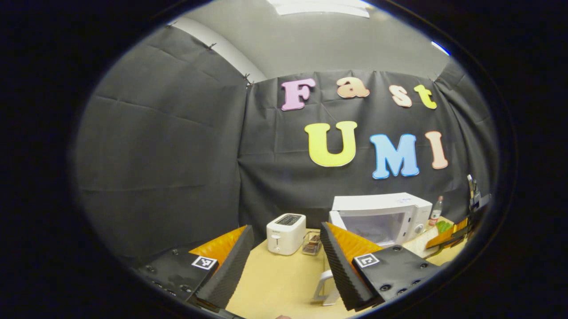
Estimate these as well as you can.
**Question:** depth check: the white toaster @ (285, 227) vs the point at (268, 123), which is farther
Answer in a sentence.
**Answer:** Between the white toaster @ (285, 227) and the point at (268, 123), the more distant from the lens is the point at (268, 123).

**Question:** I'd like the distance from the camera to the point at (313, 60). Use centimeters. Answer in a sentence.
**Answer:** The camera is separated from the point at (313, 60) by 200.4 cm.

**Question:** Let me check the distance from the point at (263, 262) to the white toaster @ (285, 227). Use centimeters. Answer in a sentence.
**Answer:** The point at (263, 262) and the white toaster @ (285, 227) are 20.7 cm apart.

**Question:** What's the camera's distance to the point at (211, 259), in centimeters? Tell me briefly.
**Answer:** The depth of the point at (211, 259) is 6.7 cm.

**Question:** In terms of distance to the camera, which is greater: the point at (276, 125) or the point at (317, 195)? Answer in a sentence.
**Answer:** In terms of distance to the camera, between the point at (276, 125) and the point at (317, 195) the larger belongs to the point at (276, 125).

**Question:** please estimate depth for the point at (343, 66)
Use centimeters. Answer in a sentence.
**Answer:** The point at (343, 66) appears at a camera distance of 194.3 cm.

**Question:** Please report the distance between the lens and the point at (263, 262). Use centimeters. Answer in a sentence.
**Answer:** The distance between the lens and the point at (263, 262) is 43.7 cm.

